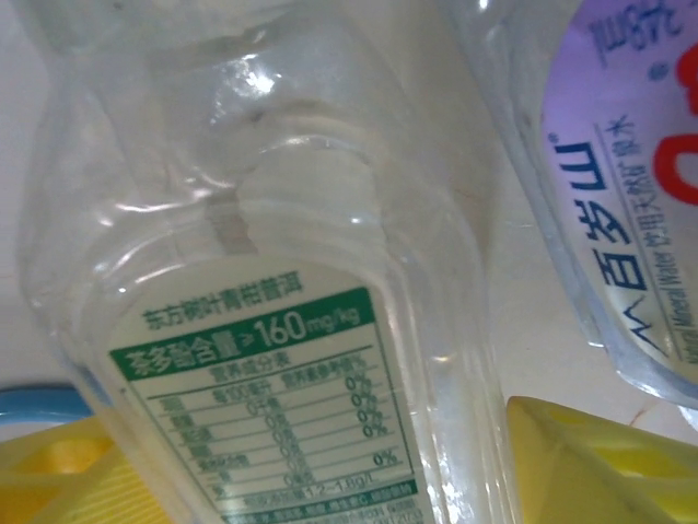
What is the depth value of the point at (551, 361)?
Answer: 11.7 centimetres.
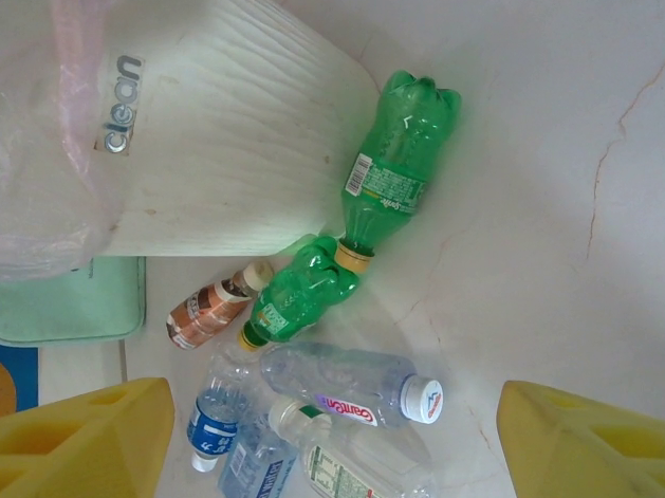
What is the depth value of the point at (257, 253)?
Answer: 39.4 centimetres.
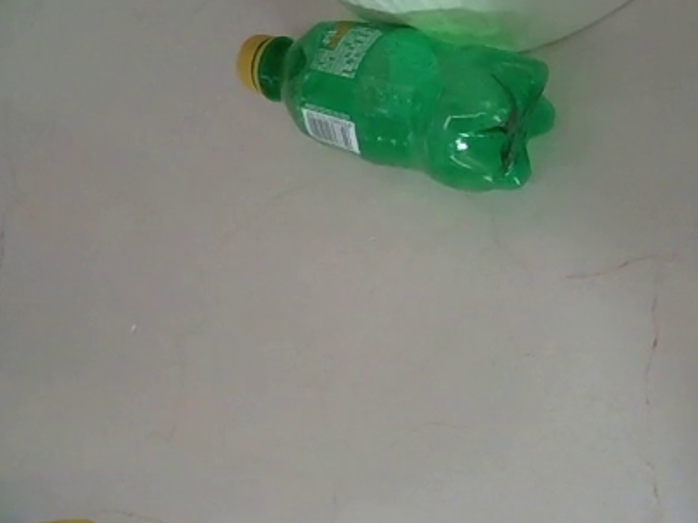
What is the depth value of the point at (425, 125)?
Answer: 28.0 centimetres.
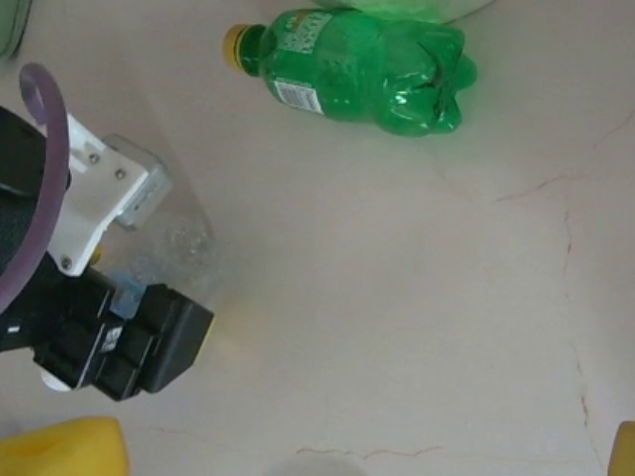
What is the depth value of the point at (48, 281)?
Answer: 31.1 centimetres.
